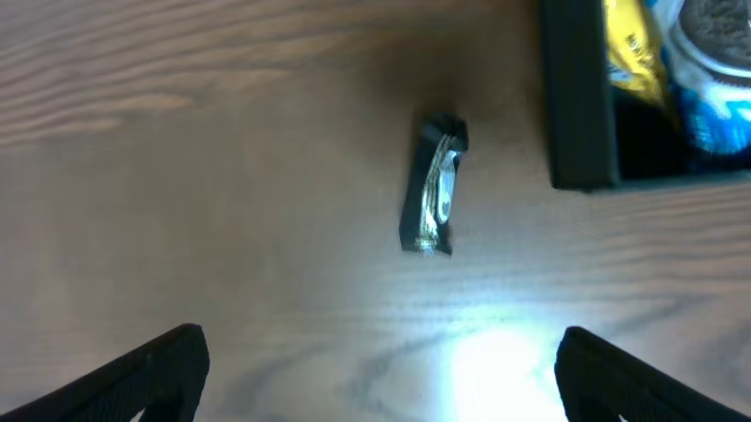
Give me the fingertip distance to the Oreo packet at pixel (444, 141).
(a) 29 cm
(b) 14 cm
(c) 6 cm
(d) 61 cm
Answer:
b
Tell me the horizontal and vertical moves to align the end effector with the yellow packet at pixel (637, 72).
(a) right 11 cm and down 5 cm
(b) left 11 cm and down 5 cm
(c) right 11 cm and up 5 cm
(d) left 11 cm and up 5 cm
Answer:
c
Depth reading at the yellow packet at pixel (637, 72)?
(a) 16 cm
(b) 29 cm
Answer:
a
